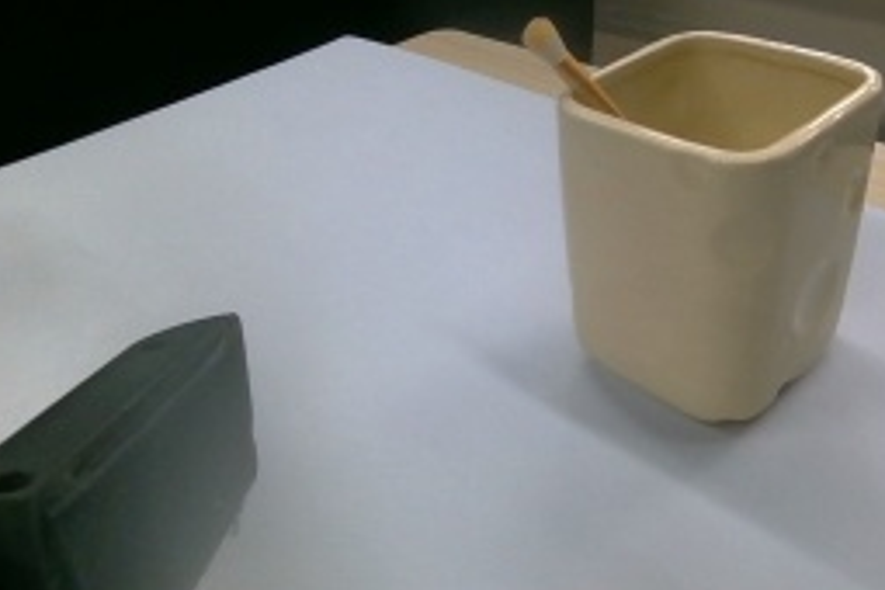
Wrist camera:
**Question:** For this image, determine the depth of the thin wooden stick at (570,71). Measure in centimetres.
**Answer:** 23.5 centimetres.

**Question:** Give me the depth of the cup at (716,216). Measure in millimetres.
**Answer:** 210 millimetres.

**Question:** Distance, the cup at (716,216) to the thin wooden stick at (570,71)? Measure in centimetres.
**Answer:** 6.7 centimetres.

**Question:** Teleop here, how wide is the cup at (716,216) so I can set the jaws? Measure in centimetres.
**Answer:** 10.0 centimetres.

